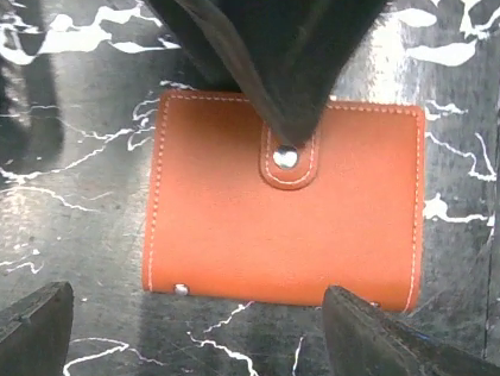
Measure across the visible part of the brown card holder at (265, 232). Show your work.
True span ≈ 10.3 cm
Edge pixels: (149, 191), (422, 210)
Span in pixels = √((422 - 149)² + (210 - 191)²) = 274 px
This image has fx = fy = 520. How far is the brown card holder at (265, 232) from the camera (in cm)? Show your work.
Distance from the camera = focal length × true span / span in pixels = 520 × 10.3 / 274 = 19.5 cm
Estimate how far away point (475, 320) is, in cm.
20.1
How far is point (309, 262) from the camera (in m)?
0.194
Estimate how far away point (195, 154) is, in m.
0.201
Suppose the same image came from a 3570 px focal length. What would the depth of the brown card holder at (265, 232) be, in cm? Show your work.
Distance from the camera = focal length × true span / span in pixels = 3570 × 10.3 / 274 = 134.2 cm
